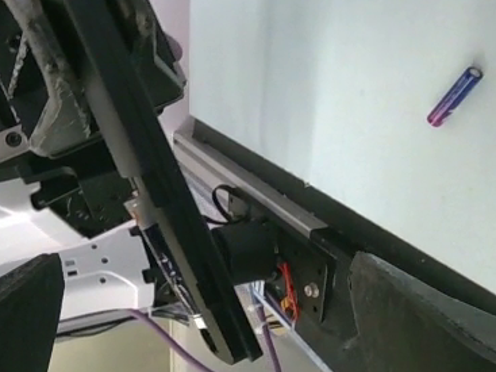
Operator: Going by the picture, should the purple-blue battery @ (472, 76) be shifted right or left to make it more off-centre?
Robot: right
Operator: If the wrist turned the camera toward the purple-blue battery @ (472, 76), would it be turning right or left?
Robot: right
